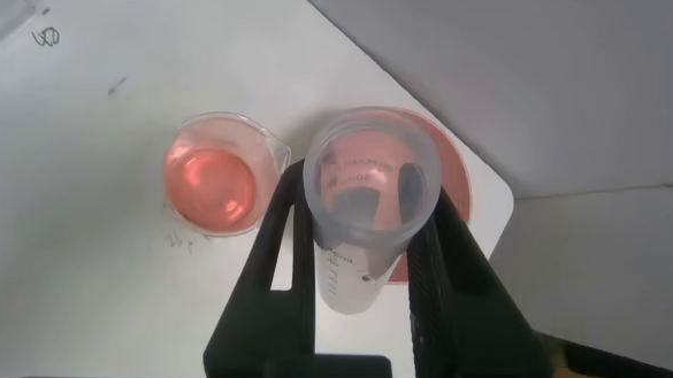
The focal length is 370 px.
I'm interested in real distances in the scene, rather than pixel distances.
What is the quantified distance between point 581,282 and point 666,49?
1.335 feet

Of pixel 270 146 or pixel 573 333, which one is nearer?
pixel 270 146

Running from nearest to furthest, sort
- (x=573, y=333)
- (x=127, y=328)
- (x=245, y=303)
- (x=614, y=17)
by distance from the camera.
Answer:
(x=245, y=303), (x=614, y=17), (x=127, y=328), (x=573, y=333)

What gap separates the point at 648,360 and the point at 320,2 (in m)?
0.771

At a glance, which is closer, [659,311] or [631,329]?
[659,311]

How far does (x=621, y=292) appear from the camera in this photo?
0.507m

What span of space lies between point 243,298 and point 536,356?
55mm

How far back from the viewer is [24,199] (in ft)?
0.909

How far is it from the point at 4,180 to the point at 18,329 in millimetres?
112

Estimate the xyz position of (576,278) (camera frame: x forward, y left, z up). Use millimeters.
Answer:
(544, -347, -130)

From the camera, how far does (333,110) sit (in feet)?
1.252

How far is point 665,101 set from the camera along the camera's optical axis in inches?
10.59

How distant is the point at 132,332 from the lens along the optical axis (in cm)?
29.3

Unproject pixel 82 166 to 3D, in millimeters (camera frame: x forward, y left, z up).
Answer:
(294, 205, 19)

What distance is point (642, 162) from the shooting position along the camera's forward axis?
1.063 feet

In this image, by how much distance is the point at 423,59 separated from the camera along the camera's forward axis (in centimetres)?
36.4

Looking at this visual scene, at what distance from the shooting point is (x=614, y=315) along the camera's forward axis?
56.9 centimetres
